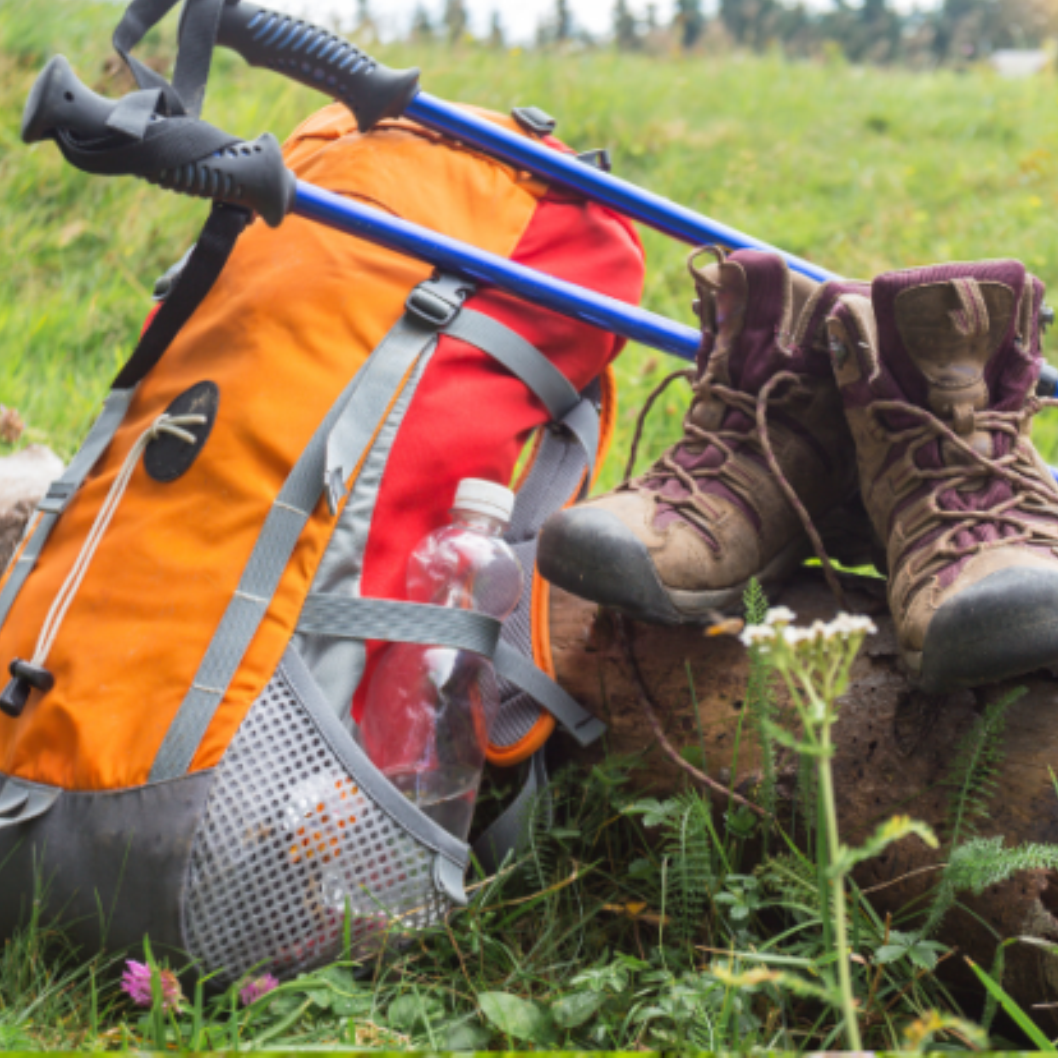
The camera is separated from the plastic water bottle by 28 inches.
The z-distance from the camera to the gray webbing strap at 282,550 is 27 inches.
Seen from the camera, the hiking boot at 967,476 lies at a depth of 27 inches.
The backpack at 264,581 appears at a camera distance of 27 inches.
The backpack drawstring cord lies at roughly 28 inches from the camera.
